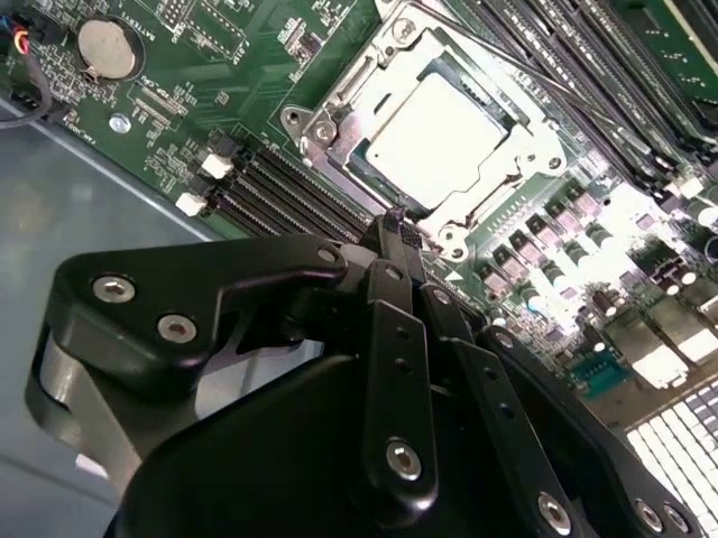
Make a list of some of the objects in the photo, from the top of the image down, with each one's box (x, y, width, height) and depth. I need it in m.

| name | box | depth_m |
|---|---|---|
| black memory slot | [464, 0, 171, 178] | 0.179 |
| black memory slot | [484, 0, 167, 140] | 0.166 |
| green motherboard | [30, 0, 688, 392] | 0.168 |
| black memory slot | [553, 2, 128, 144] | 0.172 |
| black memory slot | [570, 9, 138, 130] | 0.165 |
| black memory slot | [255, 148, 112, 90] | 0.183 |
| black memory slot | [243, 166, 101, 74] | 0.183 |
| black memory slot | [224, 179, 82, 55] | 0.187 |
| black memory slot | [214, 197, 64, 39] | 0.190 |

